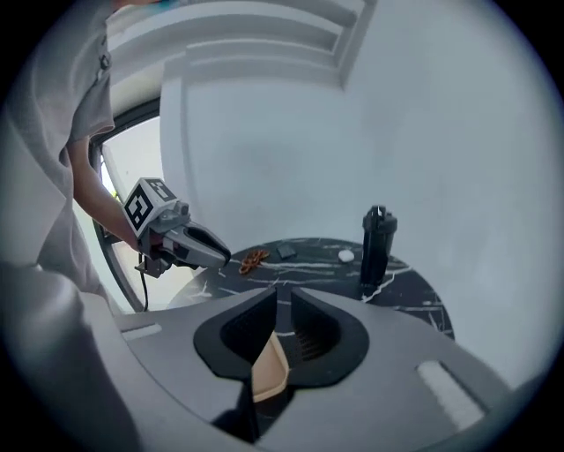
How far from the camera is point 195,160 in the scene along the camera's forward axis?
514 millimetres

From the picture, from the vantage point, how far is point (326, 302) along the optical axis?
7.7cm

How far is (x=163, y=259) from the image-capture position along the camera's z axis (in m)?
0.179

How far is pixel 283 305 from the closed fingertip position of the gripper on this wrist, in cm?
26.0

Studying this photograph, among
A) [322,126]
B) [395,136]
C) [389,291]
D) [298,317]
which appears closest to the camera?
[298,317]

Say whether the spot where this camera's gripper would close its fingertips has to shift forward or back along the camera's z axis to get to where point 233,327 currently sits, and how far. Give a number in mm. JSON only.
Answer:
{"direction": "back", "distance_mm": 48}

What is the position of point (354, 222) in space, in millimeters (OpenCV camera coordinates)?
(487, -2, 849)

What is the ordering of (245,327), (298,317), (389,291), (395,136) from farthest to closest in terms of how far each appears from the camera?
(395,136)
(389,291)
(298,317)
(245,327)

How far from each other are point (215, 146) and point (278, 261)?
1.927ft

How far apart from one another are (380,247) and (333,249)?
0.272 meters

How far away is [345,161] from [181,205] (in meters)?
0.840

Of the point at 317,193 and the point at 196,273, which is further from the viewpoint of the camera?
the point at 317,193

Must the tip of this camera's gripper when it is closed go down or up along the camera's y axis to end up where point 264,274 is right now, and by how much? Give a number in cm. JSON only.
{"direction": "down", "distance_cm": 13.0}

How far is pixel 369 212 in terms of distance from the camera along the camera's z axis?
0.972ft

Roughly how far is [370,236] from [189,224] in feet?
1.334

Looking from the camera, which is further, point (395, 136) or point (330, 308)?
point (395, 136)

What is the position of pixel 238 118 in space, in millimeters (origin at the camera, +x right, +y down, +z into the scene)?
(-217, -499, 522)

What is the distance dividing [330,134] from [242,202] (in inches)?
24.95

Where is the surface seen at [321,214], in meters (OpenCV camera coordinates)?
(0.222, -0.049, 0.768)

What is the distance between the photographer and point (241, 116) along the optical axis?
1.714 feet

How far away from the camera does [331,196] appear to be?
76.0 centimetres

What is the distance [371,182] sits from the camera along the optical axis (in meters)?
0.665

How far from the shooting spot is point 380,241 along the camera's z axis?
28.2 centimetres

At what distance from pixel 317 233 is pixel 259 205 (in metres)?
0.384

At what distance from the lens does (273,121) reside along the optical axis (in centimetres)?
57.1

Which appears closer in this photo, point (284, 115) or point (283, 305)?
point (283, 305)

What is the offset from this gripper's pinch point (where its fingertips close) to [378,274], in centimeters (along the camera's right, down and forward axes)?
(26.9, 9.0, 20.2)
